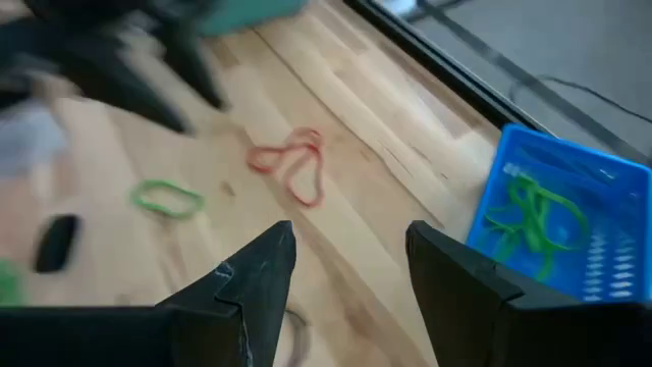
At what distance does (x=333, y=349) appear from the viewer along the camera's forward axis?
0.833 ft

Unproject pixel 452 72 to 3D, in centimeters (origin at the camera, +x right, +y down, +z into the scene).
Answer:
(14.7, -12.3, 37.8)

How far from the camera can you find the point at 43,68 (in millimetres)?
191

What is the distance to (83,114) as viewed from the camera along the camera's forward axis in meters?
0.397

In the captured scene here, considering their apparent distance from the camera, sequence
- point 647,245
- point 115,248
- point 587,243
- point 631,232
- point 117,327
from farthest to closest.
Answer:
1. point 115,248
2. point 587,243
3. point 631,232
4. point 647,245
5. point 117,327

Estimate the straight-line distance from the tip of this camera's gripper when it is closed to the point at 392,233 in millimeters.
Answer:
199

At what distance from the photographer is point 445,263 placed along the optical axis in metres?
0.079

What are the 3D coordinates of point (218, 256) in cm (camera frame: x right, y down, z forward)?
(-9.5, 6.8, 29.7)

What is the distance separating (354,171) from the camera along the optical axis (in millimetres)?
336

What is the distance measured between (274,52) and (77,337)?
1.461ft

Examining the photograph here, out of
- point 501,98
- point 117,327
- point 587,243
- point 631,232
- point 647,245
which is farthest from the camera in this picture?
point 501,98

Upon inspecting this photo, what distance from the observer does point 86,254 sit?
0.304m

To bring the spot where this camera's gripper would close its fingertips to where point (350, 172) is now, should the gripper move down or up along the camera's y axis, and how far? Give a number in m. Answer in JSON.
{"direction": "up", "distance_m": 0.026}

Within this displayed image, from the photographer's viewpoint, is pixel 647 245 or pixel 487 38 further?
pixel 487 38

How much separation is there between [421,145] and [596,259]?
17.6 cm

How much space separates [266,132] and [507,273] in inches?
12.72

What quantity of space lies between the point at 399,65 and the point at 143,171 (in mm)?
321

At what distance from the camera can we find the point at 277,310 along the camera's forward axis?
0.084 meters

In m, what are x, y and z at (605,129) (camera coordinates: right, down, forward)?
(1.149, -0.204, 1.340)

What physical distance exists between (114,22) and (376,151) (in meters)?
0.244

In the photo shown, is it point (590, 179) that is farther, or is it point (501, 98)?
point (501, 98)

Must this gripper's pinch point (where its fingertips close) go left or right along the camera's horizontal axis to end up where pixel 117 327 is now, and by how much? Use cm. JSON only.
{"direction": "left", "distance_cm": 3.2}

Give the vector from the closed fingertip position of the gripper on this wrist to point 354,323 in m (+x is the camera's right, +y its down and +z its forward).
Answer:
(0.013, 0.095, 0.153)

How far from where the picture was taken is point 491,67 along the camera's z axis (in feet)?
5.097

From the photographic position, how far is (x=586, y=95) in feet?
4.731

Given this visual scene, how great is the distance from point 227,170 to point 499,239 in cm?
26.6

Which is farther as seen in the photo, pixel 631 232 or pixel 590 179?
pixel 590 179
